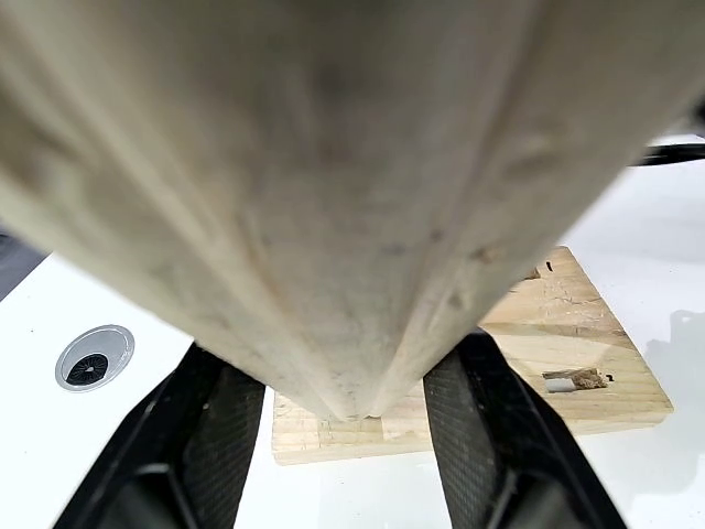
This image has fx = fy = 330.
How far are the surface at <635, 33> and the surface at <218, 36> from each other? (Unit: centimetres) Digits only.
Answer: 3.4
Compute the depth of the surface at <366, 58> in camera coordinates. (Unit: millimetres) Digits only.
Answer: 27
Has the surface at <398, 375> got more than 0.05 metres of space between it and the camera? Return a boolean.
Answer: True
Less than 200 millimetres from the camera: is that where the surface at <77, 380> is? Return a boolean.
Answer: False
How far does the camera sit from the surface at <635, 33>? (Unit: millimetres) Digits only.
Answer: 27
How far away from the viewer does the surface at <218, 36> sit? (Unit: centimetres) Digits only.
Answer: 2.6
